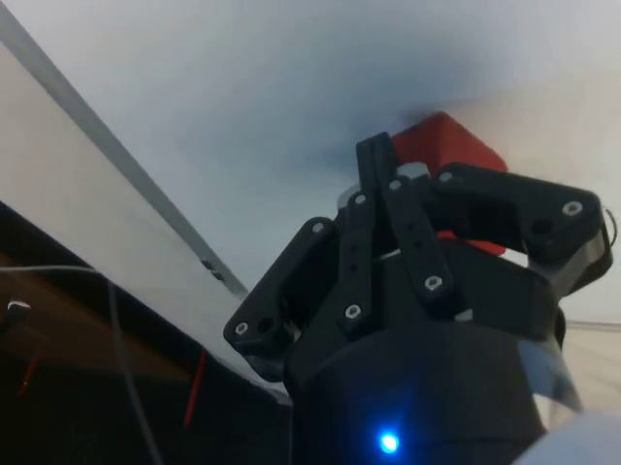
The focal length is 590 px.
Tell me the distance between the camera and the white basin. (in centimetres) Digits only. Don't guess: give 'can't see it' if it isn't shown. can't see it
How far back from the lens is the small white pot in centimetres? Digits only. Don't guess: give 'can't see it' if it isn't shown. can't see it
